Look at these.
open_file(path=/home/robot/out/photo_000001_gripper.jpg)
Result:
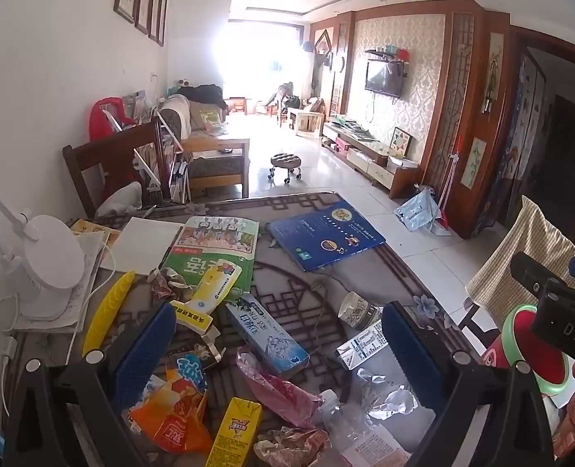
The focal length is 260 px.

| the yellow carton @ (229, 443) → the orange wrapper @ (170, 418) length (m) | 0.07 |
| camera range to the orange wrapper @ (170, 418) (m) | 0.21 |
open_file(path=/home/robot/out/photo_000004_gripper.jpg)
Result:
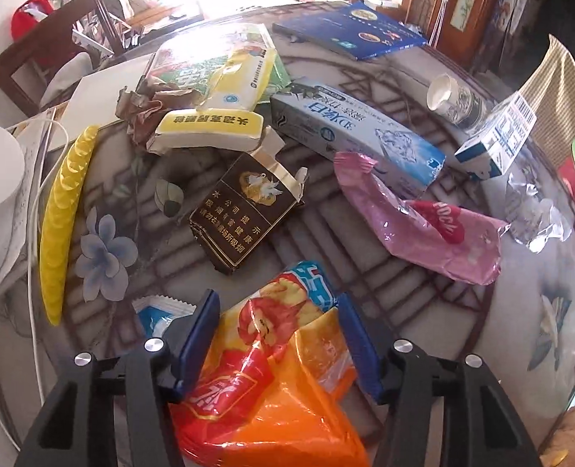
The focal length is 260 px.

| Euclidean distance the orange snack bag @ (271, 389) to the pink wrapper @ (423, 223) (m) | 0.14 |
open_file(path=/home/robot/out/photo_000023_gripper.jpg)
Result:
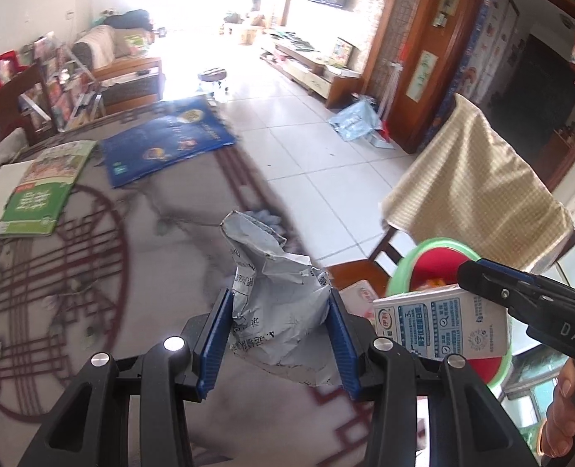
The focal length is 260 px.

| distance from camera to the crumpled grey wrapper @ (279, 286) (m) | 0.10 |
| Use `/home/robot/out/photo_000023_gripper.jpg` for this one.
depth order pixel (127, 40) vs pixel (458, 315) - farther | pixel (127, 40) |
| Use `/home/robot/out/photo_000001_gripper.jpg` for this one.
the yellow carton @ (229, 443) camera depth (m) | 0.20 |
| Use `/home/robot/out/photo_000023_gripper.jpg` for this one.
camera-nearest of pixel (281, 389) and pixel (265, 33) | pixel (281, 389) |
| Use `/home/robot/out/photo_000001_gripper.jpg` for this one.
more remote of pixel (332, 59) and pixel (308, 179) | pixel (332, 59) |
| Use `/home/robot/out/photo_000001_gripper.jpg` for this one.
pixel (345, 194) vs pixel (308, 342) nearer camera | pixel (308, 342) |
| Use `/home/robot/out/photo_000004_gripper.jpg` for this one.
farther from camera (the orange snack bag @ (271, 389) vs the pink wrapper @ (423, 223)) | pink wrapper |
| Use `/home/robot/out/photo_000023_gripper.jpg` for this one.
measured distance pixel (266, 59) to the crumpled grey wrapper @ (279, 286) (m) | 3.79 |
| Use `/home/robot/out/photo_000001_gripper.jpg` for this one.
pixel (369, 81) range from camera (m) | 2.96 |
